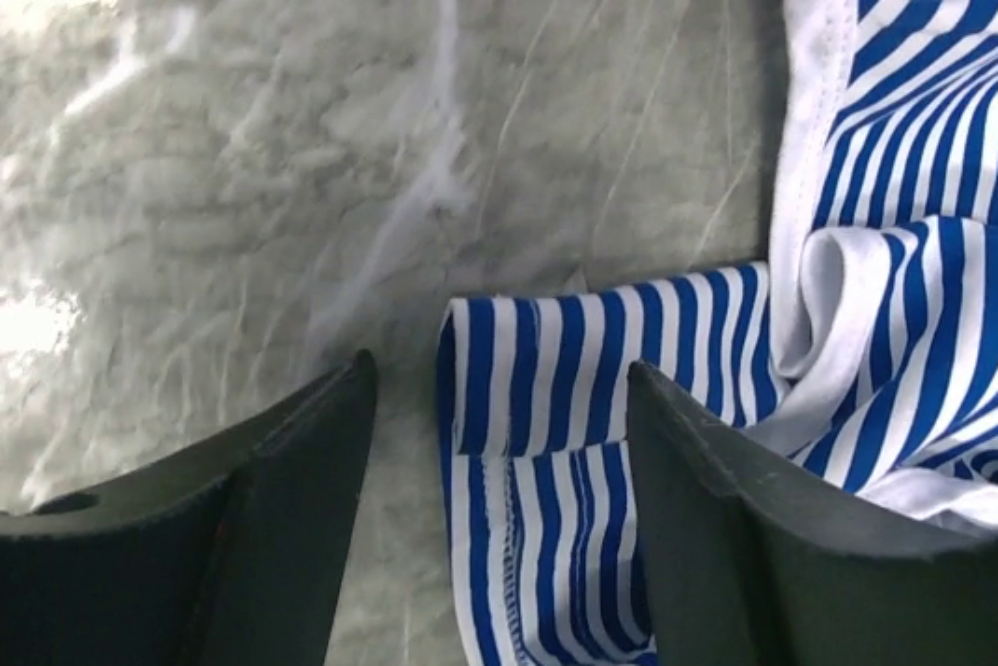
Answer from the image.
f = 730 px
Operator: How big is the sideways gap from the hand to the narrow striped strip seen at (530, 510), and which way? No need to be exact.
Robot: right by 7 mm
